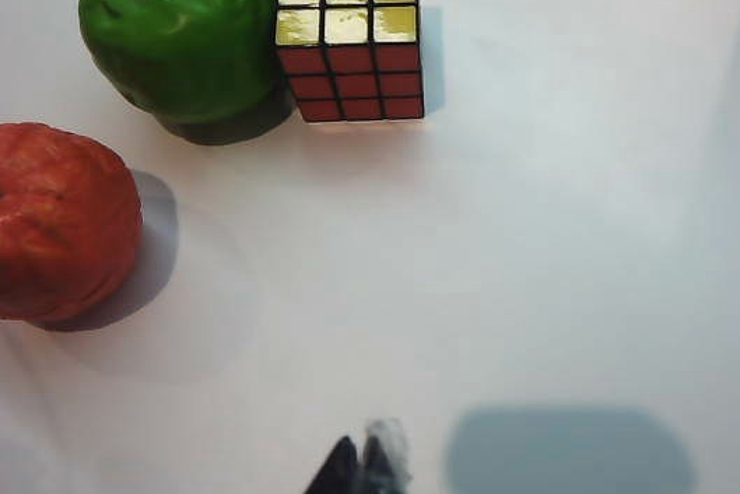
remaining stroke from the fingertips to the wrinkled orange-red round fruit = 11.9 cm
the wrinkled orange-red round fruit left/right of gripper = Left
